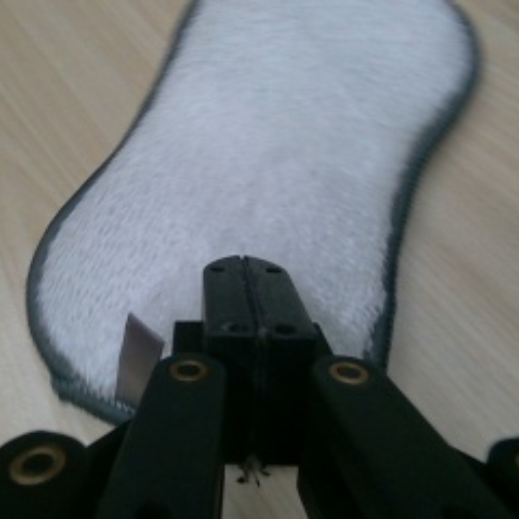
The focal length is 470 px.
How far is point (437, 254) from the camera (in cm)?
13.0
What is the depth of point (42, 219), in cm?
15.5
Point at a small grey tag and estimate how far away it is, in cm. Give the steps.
Position in the image: (141, 344)
Edge pixels: (130, 405), (146, 327)
Apparent span = sqrt((146 - 130)^2 + (405 - 327)^2) = 80 px
True span ≈ 1.9 cm
Depth = focal length * true span / apparent span = 470 * 1.9 / 80 = 11.2 cm
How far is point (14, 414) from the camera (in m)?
0.129
